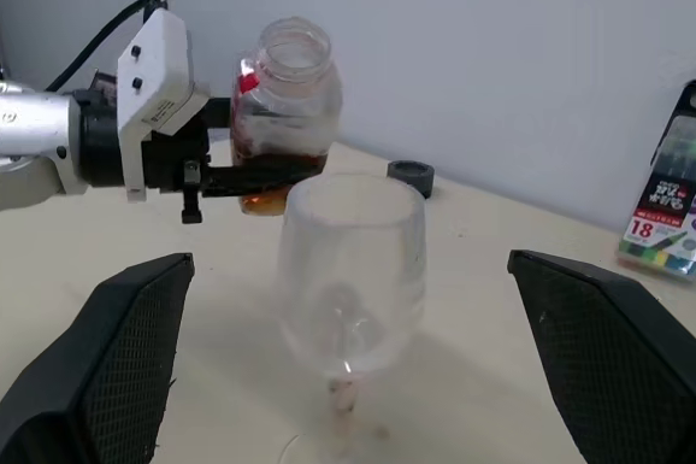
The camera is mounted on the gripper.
### 3 cm: is the uncapped bottle wider than that? Yes or no?
yes

### I'm wondering how far the uncapped bottle is from the drink. (in centimeters) Number only.
6.0

### Looking at this photo, is the drink or the uncapped bottle farther from where the picture was taken?
drink

